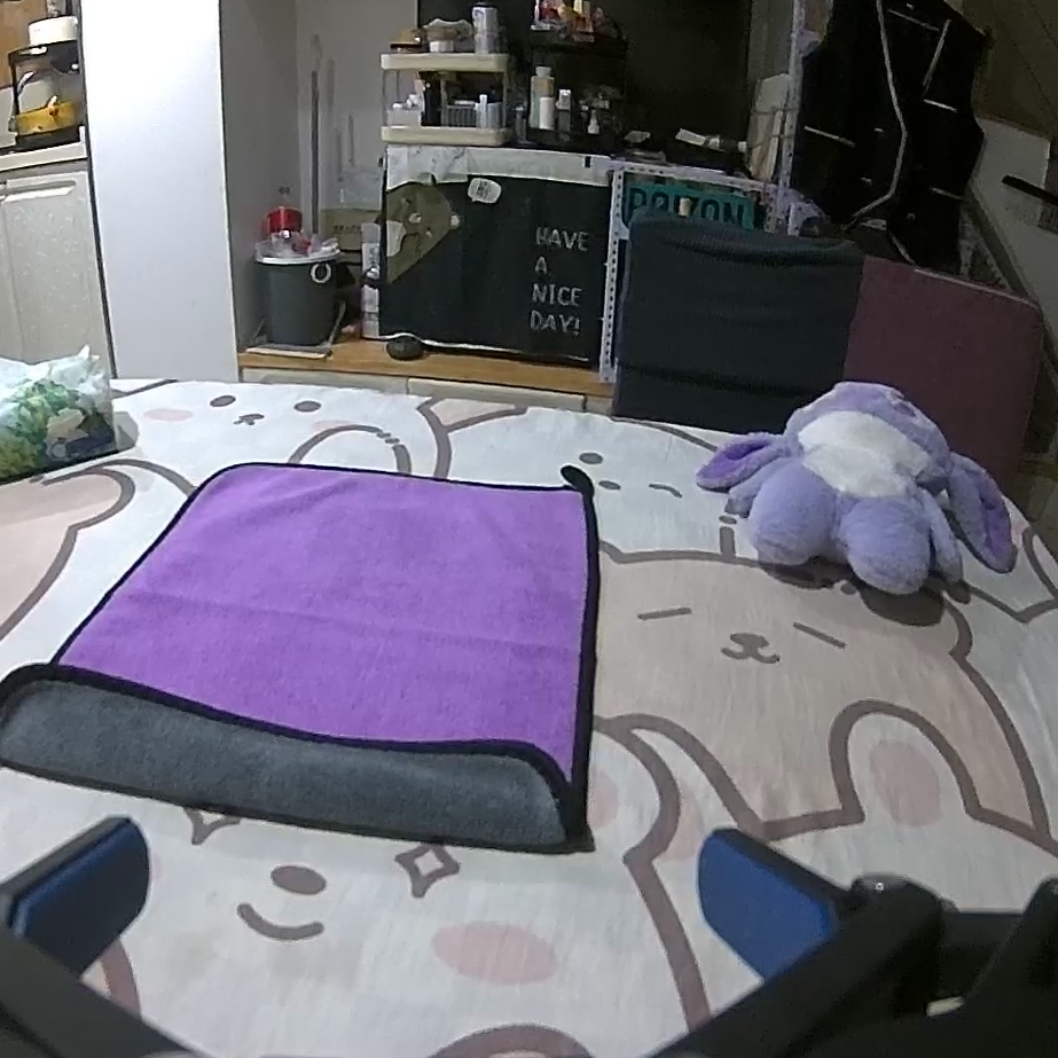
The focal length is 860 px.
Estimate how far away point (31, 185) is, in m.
2.125
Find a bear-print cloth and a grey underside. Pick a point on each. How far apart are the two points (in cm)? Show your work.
Bear-print cloth: at (963, 738), depth: about 41.8 cm
Grey underside: at (59, 728), depth: about 39.1 cm
Gap across the image: about 48.9 cm
Depth gap = 41.8 - 39.1 = 2.7 cm
Total distance = sqrt(gap across the image^2 + depth gap^2) = sqrt(48.9^2 + 2.7^2) = 49.0 cm
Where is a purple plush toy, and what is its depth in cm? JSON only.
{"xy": [861, 469], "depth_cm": 53.2}
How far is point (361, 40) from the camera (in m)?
2.110
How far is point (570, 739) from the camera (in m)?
0.420
